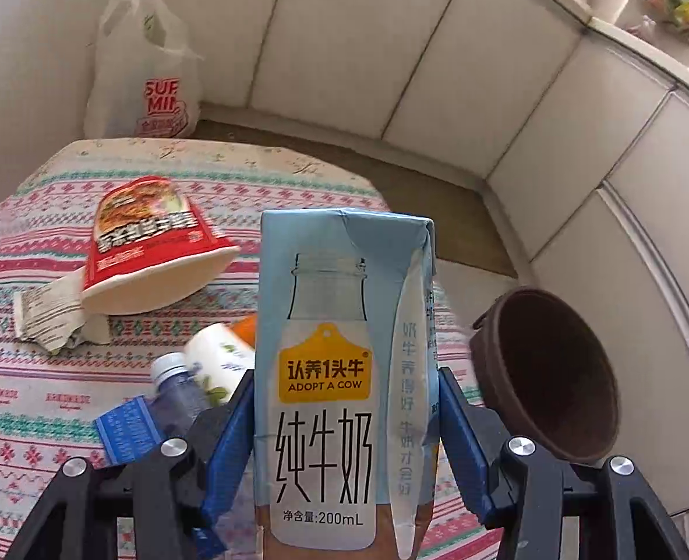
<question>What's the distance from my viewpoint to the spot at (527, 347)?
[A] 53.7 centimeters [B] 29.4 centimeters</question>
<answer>[A]</answer>
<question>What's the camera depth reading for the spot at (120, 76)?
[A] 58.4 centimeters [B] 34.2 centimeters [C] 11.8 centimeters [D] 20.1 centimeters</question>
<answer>[A]</answer>
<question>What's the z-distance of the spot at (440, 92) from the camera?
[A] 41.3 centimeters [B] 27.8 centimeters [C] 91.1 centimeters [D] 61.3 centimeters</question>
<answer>[C]</answer>
